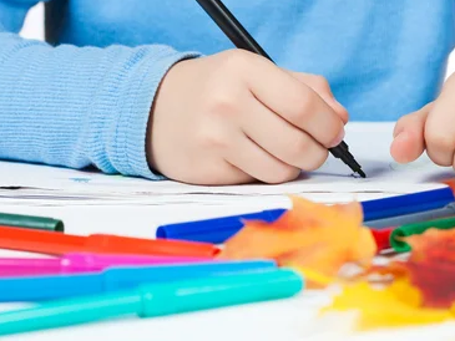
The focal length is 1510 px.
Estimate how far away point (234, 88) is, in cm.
61.1
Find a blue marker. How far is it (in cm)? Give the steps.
Pixel: (273, 214)
Edge pixels: (156, 234), (453, 197)
Size in the image = √((453 - 156)² + (234 - 197)²) = 299 px
True size ≈ 10.3 cm
Depth = focal length × true size / size in the image = 1510 × 10.3 / 299 = 52.0 cm
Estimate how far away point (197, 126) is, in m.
0.62
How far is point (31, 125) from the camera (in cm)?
67.2
